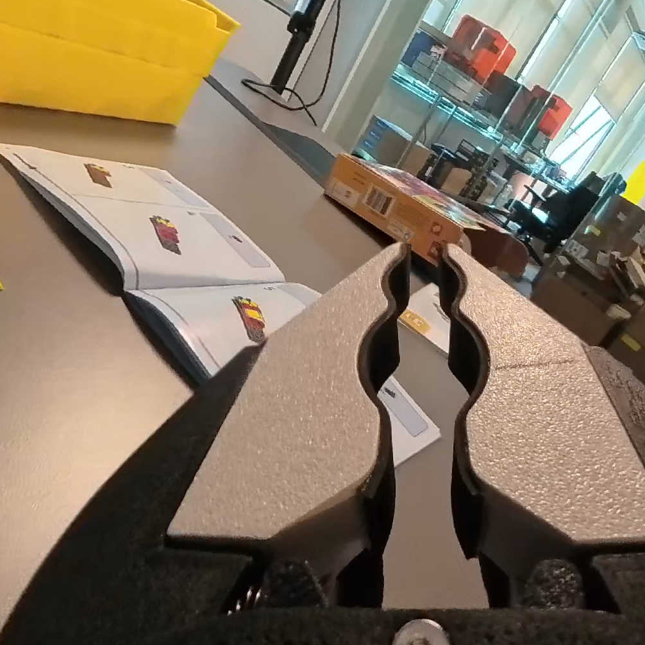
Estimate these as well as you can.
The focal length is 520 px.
Q: Based on this photo, what's the distance between the surface at (11, 256) and the surface at (485, 402)? In centimeters, please.
A: Looks like 22.9cm.
Q: What's the distance to the surface at (594, 410) from the camera position? In centimeters, please.
A: That's 7.6cm.
Q: Depth-wise, how much farther is the surface at (327, 36) than the surface at (231, 84)? In centimeters, please.
A: Depth difference is 272.4cm.
